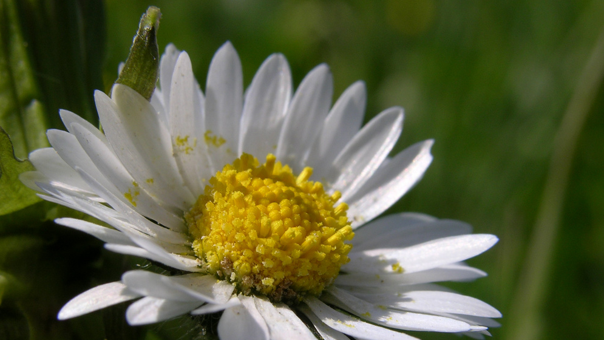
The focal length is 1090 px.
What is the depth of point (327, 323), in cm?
5.1
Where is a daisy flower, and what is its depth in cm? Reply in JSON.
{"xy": [269, 224], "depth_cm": 5.5}
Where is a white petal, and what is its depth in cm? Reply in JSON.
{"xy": [408, 277], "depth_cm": 5.6}
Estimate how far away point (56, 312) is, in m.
0.051
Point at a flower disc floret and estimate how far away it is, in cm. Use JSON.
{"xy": [269, 229], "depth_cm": 5.5}
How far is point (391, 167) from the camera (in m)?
0.061
